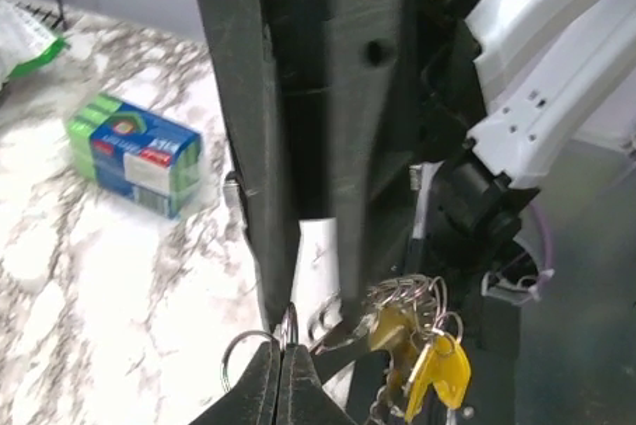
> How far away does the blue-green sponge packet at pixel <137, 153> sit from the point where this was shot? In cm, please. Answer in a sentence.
From the lens, the blue-green sponge packet at pixel <137, 153> is about 52.8 centimetres away.
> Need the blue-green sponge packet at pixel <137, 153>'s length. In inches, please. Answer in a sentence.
The longest visible dimension of the blue-green sponge packet at pixel <137, 153> is 5.5 inches.
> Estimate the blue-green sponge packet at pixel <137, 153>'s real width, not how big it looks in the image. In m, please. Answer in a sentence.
A gripper closing on the blue-green sponge packet at pixel <137, 153> needs an opening of about 0.092 metres.
